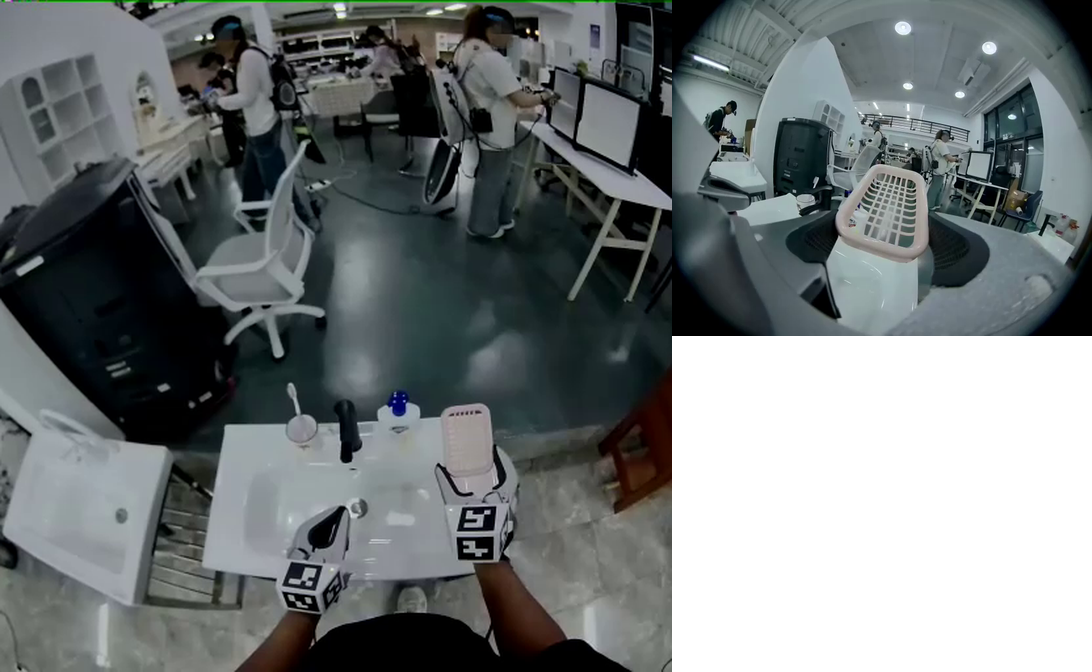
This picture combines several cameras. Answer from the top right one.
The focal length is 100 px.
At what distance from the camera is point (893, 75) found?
4.302m

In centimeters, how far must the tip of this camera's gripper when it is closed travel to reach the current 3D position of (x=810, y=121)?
111.2

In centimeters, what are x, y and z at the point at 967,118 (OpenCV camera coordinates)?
(558.0, -301.5, 490.9)

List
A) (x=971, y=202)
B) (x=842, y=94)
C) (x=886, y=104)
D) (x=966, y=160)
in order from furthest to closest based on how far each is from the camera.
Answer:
(x=886, y=104) > (x=842, y=94) > (x=971, y=202) > (x=966, y=160)

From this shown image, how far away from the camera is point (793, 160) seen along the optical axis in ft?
2.715

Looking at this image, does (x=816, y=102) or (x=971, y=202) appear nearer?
(x=816, y=102)

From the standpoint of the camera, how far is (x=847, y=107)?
3.053m

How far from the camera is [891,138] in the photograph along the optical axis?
6.226 m

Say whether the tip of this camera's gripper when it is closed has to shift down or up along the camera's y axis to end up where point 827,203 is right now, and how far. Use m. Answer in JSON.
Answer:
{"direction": "down", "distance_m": 0.076}

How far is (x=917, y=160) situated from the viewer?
8.587ft

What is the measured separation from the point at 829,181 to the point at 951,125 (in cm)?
701.0

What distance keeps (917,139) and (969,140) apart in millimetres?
3349

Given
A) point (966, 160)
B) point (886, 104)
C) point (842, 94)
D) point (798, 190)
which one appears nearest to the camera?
point (798, 190)

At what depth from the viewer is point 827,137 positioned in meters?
1.087

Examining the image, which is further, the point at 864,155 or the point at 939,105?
the point at 939,105

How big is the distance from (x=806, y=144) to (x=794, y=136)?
0.170 meters

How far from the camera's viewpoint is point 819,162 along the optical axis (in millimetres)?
1018

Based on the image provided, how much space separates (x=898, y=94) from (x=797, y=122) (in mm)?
6553

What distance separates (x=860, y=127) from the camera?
14.293 feet

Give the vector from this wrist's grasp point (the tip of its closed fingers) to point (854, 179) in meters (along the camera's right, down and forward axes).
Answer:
(-0.283, 0.101, 0.910)

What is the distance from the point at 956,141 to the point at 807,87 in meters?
6.975

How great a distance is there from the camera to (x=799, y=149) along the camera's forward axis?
2.724 ft

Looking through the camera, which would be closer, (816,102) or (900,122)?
(816,102)

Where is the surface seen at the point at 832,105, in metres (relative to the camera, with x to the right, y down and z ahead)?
(-1.265, -1.513, 2.183)

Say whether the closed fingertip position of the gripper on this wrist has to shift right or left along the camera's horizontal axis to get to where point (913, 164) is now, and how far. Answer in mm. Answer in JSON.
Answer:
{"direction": "right", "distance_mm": 898}

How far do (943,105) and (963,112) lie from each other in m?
1.448

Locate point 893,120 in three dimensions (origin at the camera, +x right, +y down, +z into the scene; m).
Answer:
(0.723, -2.894, 6.128)
